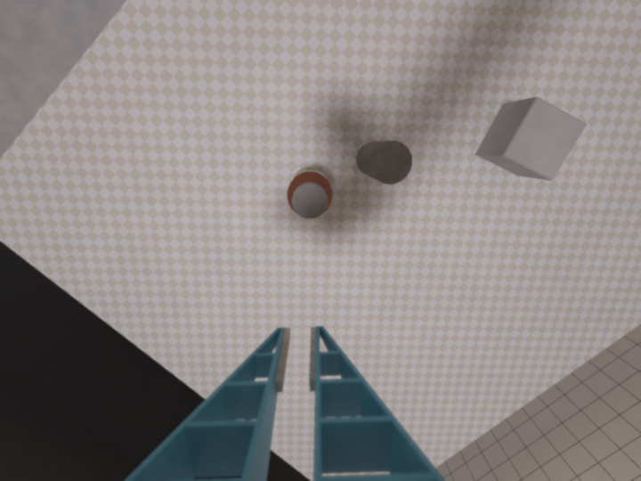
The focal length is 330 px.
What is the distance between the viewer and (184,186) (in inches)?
15.06

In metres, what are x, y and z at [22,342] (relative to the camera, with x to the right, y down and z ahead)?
(-0.410, 0.140, 0.454)

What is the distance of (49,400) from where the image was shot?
16.93 inches

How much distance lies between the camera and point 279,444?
49.0 cm

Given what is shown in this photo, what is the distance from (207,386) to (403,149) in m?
0.40

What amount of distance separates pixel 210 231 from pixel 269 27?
0.757 ft

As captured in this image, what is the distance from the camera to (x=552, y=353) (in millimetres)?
460

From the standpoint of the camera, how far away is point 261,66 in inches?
13.80

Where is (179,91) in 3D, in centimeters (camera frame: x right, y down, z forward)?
(-15.2, -16.0, 35.5)

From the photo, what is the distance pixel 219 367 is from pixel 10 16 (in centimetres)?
110.0

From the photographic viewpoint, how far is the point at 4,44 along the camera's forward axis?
2.899 feet

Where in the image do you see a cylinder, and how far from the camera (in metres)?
(385,161), 0.293 metres

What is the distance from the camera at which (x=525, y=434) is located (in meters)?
0.54

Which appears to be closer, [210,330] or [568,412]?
[210,330]

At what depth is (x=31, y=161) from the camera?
370mm

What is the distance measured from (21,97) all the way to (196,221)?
94.2 cm

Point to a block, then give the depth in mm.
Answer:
(531,138), 321 mm

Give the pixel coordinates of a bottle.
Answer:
(310,193)

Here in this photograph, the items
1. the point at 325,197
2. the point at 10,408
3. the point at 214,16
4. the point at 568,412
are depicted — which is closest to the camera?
the point at 325,197

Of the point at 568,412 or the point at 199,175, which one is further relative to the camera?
the point at 568,412
